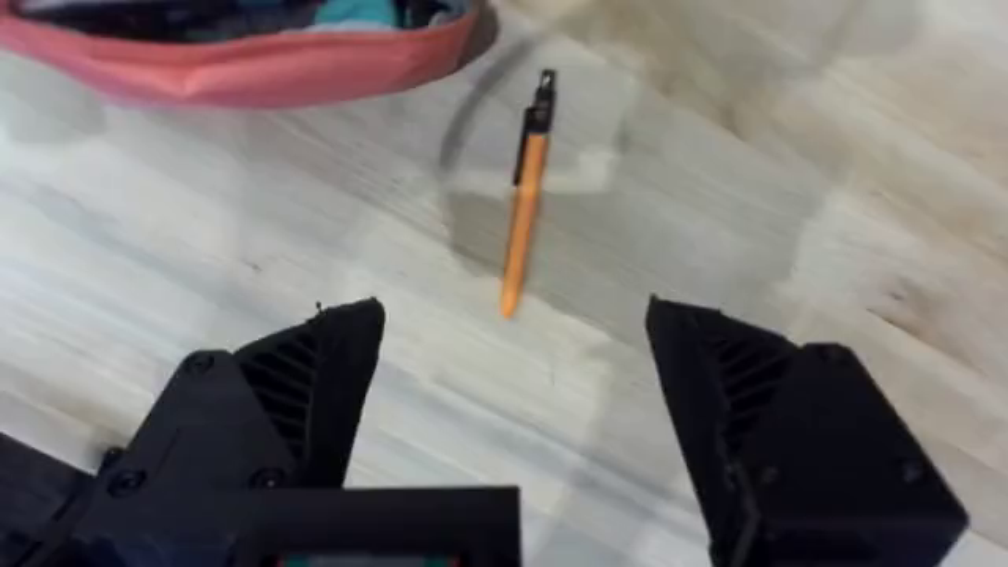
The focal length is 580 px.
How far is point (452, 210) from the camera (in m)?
0.338
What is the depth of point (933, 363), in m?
0.342
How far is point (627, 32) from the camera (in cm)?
29.4
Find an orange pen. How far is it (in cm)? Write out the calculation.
Location: (525, 199)
Edges: (507, 317), (545, 69)
Size in pixels = sqrt((545 - 507)**2 + (317 - 69)**2) = 251 px
Actual size ~ 14.4 cm
Distance = focal length * actual size / size in pixels = 580 * 14.4 / 251 = 33.3 cm
